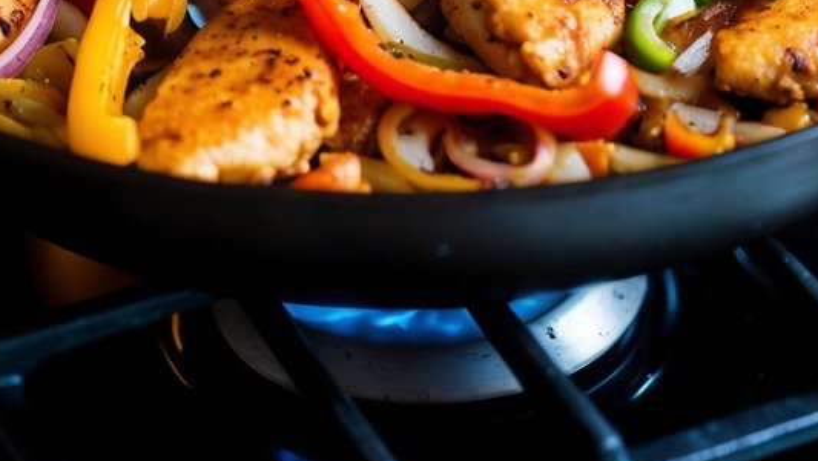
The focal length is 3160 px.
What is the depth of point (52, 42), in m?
0.830
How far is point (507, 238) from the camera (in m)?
0.698
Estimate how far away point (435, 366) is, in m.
0.779
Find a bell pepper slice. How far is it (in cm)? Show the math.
Pixel: (455, 83)
Edge pixels: (304, 13), (623, 128)
Size in the image = √((623 - 304)² + (128 - 13)²) = 339 px
True size ≈ 8.1 cm
Distance = focal length × true size / size in the image = 3160 × 8.1 / 339 = 75.5 cm
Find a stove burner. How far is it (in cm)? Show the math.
Pixel: (442, 344)
Edge pixels: (238, 357), (636, 325)
Size in the image = √((636 - 238)² + (357 - 325)²) = 399 px
True size ≈ 9.9 cm
Distance = focal length × true size / size in the image = 3160 × 9.9 / 399 = 78.4 cm
